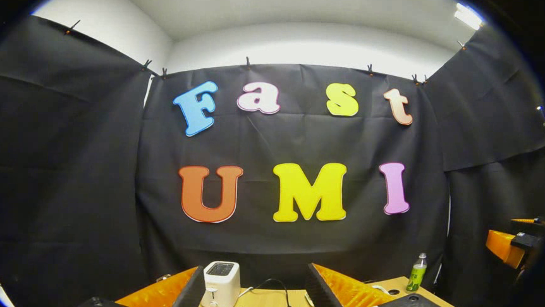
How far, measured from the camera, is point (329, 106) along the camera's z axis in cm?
105.7

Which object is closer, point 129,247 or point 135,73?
point 129,247

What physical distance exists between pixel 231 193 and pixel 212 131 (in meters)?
0.370

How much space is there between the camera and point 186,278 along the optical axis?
0.335 feet

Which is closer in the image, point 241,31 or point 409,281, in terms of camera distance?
point 409,281

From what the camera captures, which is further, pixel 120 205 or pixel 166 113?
pixel 166 113

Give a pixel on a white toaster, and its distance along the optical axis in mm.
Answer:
[220, 284], 487 mm

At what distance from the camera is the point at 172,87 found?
1.064 meters

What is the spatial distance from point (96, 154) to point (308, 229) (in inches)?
41.35

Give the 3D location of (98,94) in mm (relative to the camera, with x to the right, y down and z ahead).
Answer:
(-810, -368, 665)

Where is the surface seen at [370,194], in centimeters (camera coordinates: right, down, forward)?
(48.0, 20.6, 88.0)

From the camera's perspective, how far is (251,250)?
0.810 m

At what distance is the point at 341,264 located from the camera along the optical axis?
2.525ft

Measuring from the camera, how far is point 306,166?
0.947m

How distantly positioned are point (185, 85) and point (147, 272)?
1220 millimetres

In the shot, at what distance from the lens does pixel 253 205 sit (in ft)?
2.910

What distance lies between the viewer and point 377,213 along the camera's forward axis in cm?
84.0

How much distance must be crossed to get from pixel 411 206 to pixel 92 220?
150.4 cm
